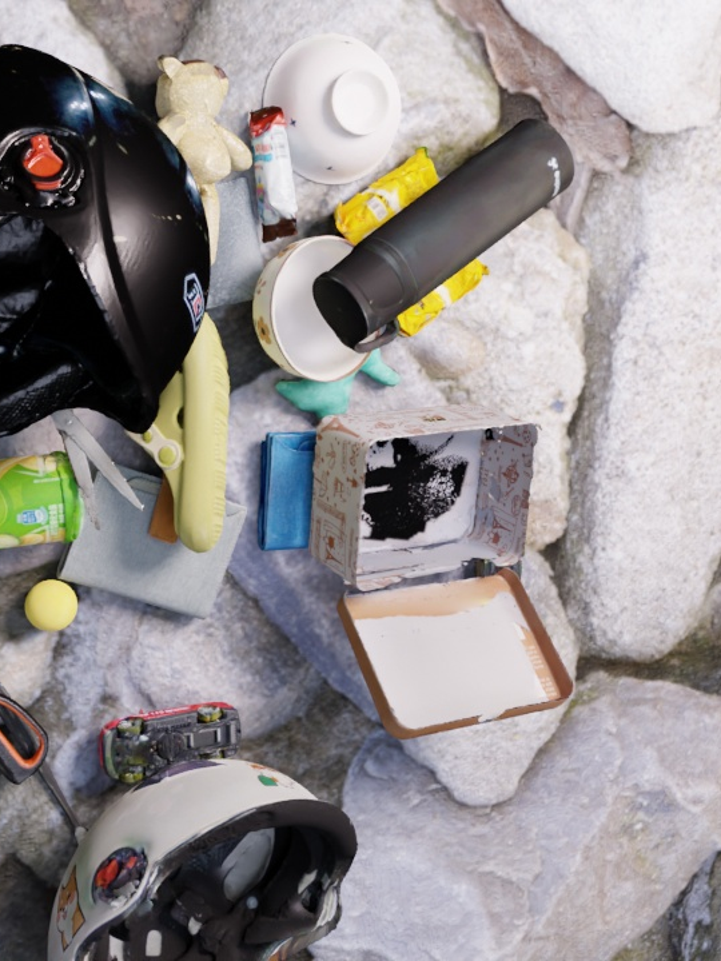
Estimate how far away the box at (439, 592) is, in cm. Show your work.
Edges: (443, 406), (443, 732)
True span: about 26.8 cm
Apparent span = 732 - 406 = 326 px
Focal length: about 1230 px
Depth = focal length * true span / apparent span = 1230 * 26.8 / 326 = 101.1 cm
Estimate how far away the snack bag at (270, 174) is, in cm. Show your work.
Edges: (266, 107), (279, 238)
True span: about 10.4 cm
Apparent span = sqrt((279 - 266)^2 + (238 - 107)^2) = 132 px
Depth = focal length * true span / apparent span = 1230 * 10.4 / 132 = 96.9 cm
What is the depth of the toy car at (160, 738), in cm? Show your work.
Edges: (99, 759), (240, 717)
True span: about 12.3 cm
Apparent span = sqrt((240 - 99)^2 + (759 - 717)^2) = 147 px
Depth = focal length * true span / apparent span = 1230 * 12.3 / 147 = 102.9 cm
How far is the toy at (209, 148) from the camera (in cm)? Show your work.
Edges: (159, 59), (217, 248)
True span: about 14.9 cm
Apparent span = sqrt((217 - 159)^2 + (248 - 59)^2) = 198 px
Depth = focal length * true span / apparent span = 1230 * 14.9 / 198 = 92.6 cm
